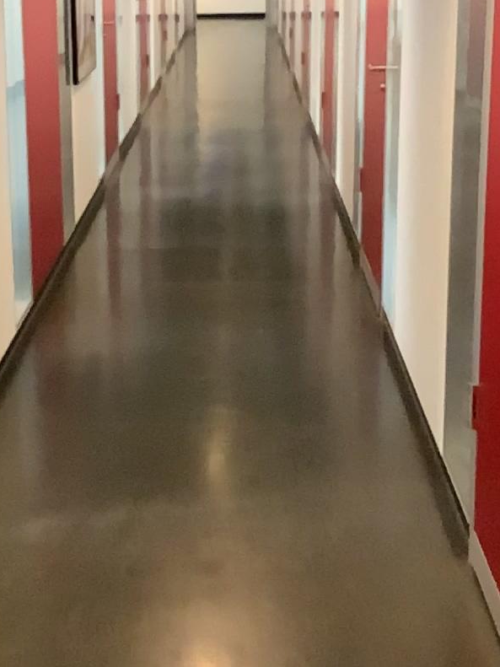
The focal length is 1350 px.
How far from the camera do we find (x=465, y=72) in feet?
12.1

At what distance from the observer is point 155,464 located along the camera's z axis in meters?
4.27

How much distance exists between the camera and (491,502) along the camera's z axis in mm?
3132

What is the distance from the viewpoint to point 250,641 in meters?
3.24

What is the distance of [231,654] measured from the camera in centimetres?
319

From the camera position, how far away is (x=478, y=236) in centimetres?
353

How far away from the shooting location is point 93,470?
422 centimetres

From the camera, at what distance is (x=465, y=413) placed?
3571 mm
